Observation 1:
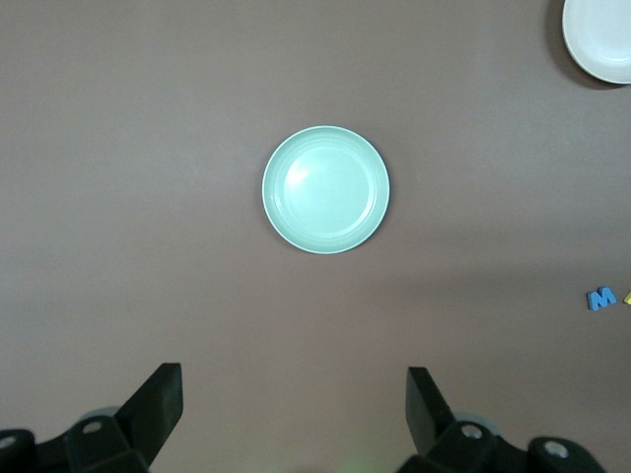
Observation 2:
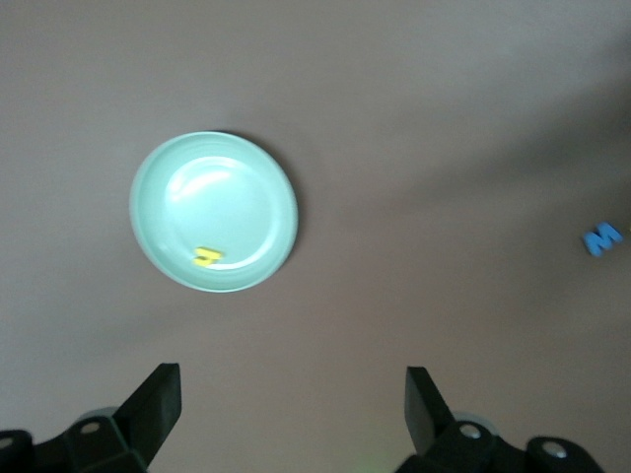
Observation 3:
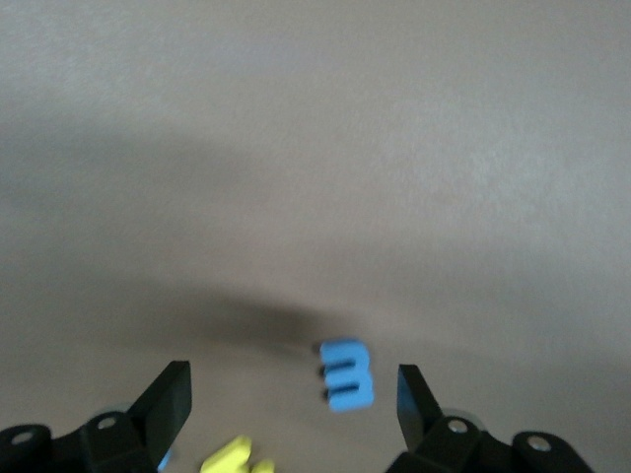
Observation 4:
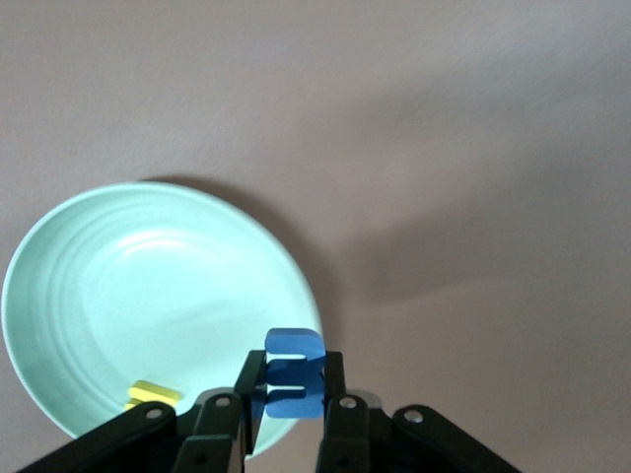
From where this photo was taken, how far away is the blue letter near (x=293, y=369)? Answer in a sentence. As far as I can tell, the blue letter near (x=293, y=369) is 14.6 centimeters from the camera.
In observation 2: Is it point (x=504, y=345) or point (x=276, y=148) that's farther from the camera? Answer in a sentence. Of point (x=504, y=345) and point (x=276, y=148), the camera is farther from point (x=504, y=345).
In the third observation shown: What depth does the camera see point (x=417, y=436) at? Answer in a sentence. The camera's distance to point (x=417, y=436) comes out to 12.0 centimeters.
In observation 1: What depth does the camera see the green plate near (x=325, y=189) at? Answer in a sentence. Seen from the camera, the green plate near (x=325, y=189) lies at a depth of 62.1 centimeters.
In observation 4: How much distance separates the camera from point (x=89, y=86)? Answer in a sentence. The z-distance from the camera to point (x=89, y=86) is 22.4 centimeters.
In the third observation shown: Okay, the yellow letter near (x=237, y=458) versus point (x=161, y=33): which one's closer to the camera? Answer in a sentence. Comparing the yellow letter near (x=237, y=458) and point (x=161, y=33), the smaller distance from the camera belongs to point (x=161, y=33).
